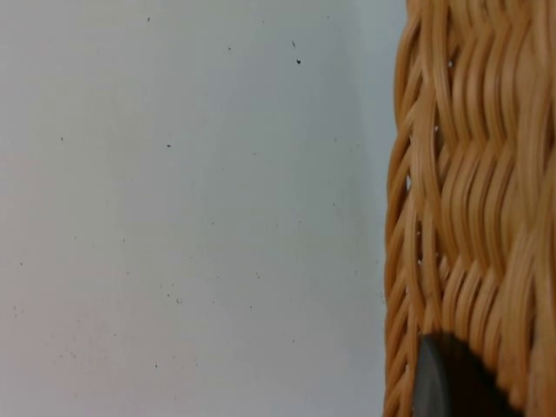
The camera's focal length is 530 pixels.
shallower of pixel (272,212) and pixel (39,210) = pixel (39,210)
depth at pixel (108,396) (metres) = 0.26
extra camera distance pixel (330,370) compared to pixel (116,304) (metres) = 0.05
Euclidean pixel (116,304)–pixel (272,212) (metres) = 0.10
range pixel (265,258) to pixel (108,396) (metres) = 0.11
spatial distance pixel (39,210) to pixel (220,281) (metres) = 0.10
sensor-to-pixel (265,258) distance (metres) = 0.30
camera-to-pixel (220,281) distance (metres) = 0.29
